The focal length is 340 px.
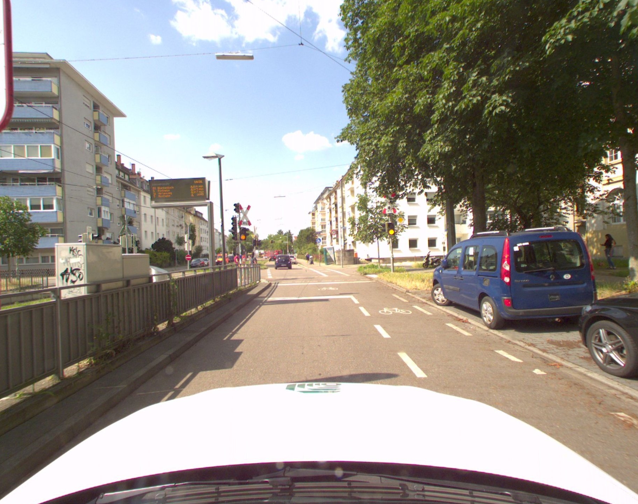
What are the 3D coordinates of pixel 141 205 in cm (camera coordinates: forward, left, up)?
(6069, 3202, 831)

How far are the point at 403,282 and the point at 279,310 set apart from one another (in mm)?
6259

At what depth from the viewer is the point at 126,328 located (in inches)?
183

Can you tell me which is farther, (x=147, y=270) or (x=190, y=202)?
(x=190, y=202)

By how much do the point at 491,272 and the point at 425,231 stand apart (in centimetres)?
3697

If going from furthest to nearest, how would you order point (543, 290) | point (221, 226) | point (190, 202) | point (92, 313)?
point (221, 226) > point (190, 202) > point (543, 290) > point (92, 313)

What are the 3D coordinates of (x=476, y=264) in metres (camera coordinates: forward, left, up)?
(6.99, -3.17, -0.25)

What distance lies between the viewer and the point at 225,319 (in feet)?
25.5

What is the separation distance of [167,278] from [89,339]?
267 centimetres

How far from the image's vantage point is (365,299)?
1079 centimetres

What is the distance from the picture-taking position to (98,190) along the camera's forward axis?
4421 centimetres

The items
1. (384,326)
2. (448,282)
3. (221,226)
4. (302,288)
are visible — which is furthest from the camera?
(302,288)

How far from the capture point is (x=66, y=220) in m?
36.4

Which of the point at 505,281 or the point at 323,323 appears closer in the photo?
the point at 505,281

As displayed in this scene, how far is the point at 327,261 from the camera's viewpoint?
42371mm

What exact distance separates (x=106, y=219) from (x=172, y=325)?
45.7 m

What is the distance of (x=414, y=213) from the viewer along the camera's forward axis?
137 feet

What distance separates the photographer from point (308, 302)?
34.2 feet

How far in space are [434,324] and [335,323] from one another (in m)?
2.01

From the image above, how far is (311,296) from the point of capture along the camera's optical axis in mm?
11669

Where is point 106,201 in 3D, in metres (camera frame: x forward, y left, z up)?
(44.12, 27.98, 6.56)

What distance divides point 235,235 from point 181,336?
46.7ft
